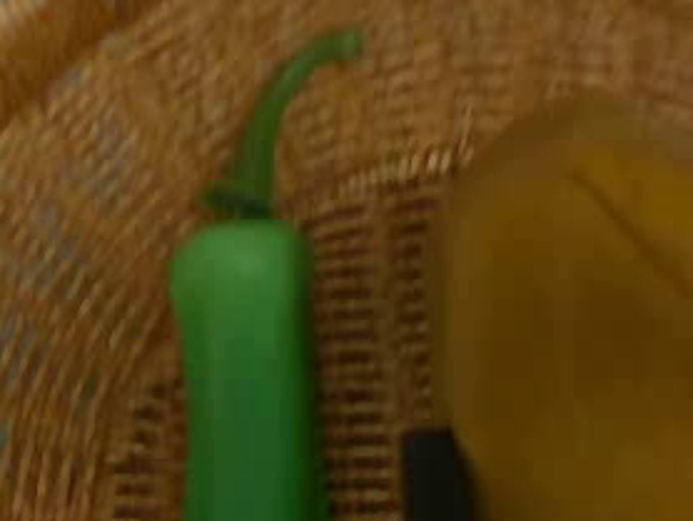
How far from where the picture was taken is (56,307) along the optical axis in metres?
0.343

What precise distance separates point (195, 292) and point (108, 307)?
0.032m

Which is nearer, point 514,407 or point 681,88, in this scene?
point 514,407

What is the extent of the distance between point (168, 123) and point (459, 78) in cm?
6.7

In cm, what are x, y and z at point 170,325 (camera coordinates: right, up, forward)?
(-4.1, -1.5, 35.4)

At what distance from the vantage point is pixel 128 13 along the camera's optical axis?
13.11 inches

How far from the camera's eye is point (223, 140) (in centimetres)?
35.0

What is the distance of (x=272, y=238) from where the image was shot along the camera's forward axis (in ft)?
1.082

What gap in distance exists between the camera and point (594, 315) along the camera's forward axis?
0.174 metres

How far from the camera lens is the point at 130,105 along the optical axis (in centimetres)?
34.2

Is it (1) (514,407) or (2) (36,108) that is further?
(2) (36,108)

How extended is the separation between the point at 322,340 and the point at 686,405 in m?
0.180

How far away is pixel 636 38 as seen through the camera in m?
0.318

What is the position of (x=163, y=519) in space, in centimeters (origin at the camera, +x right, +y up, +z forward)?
(-4.2, -5.9, 34.3)

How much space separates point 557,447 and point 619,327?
1.6 cm

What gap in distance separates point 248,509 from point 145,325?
0.061 metres

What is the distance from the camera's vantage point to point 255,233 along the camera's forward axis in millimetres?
330

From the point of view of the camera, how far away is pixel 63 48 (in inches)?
12.99

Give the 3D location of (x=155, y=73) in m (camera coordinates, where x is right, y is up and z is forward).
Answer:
(-0.043, 0.042, 0.342)

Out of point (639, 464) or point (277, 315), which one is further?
point (277, 315)

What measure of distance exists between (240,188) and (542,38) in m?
0.076
